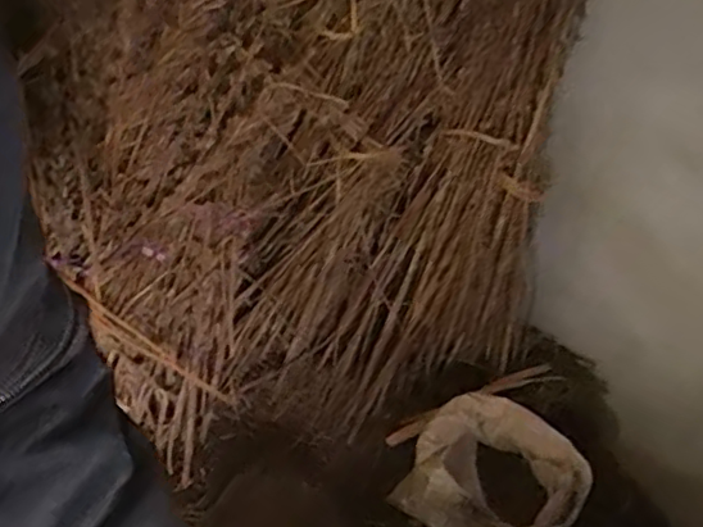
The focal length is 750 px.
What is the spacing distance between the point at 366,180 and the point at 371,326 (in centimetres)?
32.0

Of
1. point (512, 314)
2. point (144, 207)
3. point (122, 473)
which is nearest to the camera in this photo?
point (122, 473)

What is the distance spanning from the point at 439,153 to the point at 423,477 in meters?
0.63

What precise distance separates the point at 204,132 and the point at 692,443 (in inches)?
46.26

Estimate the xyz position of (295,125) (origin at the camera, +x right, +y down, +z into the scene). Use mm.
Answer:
(-102, -249, 1350)

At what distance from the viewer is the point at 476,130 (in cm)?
151.1

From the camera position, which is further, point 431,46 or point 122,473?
point 431,46

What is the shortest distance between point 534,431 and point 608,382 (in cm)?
39.6

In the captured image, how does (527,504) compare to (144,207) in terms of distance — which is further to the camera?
(527,504)

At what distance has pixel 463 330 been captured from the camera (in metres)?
1.67

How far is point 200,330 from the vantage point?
1.44 m

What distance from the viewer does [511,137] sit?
1519 millimetres

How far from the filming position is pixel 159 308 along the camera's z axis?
1396 mm

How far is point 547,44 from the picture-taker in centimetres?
145.7

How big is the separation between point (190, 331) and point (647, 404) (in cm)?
99.9

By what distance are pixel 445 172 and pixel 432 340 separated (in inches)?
14.57

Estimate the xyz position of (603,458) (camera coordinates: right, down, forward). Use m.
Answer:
(0.539, 0.423, 1.686)

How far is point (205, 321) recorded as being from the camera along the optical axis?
144.4 centimetres

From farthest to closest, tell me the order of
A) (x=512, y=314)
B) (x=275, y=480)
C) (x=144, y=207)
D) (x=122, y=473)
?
1. (x=512, y=314)
2. (x=275, y=480)
3. (x=144, y=207)
4. (x=122, y=473)

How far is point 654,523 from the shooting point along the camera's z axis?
1.60 meters

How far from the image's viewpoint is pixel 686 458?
1624 millimetres

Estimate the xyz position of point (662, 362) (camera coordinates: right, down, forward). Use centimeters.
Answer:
(65.7, 21.2, 168.6)

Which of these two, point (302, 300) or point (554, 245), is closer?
point (302, 300)
